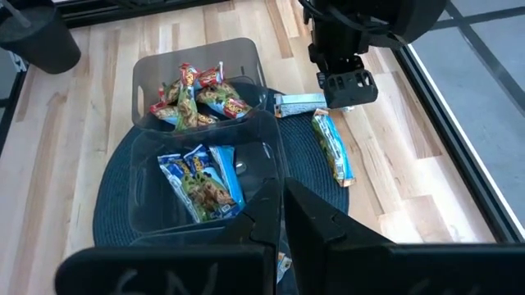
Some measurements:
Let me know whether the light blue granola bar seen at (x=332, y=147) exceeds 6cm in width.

no

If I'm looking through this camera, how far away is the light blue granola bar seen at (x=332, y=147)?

It's roughly 0.391m from the lens.

